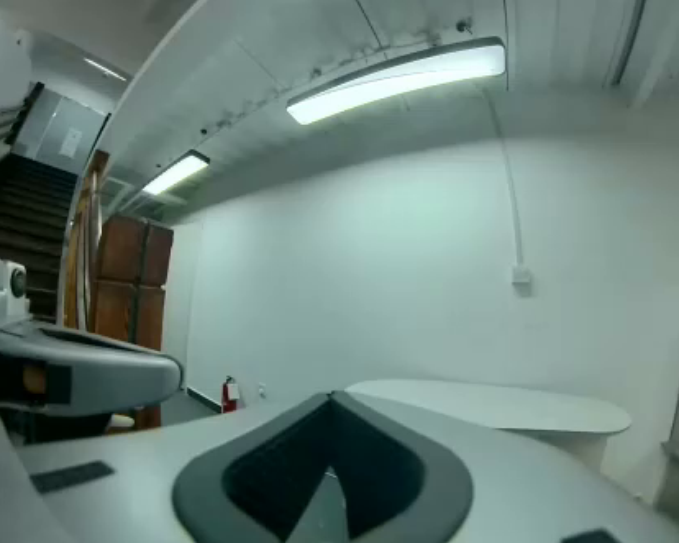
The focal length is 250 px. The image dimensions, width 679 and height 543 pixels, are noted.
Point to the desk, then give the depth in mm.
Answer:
(504,406), 824 mm

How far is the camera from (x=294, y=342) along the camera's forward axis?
5.838 feet

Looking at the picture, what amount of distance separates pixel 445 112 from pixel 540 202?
0.860m

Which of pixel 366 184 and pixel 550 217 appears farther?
pixel 366 184

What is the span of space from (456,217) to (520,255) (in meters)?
0.406

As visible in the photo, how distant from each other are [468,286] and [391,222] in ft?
1.992

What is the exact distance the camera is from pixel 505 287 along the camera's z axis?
1.147 metres

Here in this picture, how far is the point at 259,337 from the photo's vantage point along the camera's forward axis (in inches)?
77.39

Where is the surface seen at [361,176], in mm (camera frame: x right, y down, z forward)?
(157, -676, 1698)

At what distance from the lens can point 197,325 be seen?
249.6 centimetres

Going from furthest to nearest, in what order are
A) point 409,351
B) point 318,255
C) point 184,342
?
1. point 184,342
2. point 318,255
3. point 409,351

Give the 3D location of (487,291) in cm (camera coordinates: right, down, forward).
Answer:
(78.1, 10.1, 119.2)

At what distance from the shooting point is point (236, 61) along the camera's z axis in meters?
1.212

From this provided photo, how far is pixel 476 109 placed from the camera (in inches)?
52.49

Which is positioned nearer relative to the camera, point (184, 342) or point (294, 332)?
point (294, 332)

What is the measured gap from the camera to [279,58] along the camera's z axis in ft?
4.010

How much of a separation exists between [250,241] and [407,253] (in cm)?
145.4

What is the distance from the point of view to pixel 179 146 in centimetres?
209.9
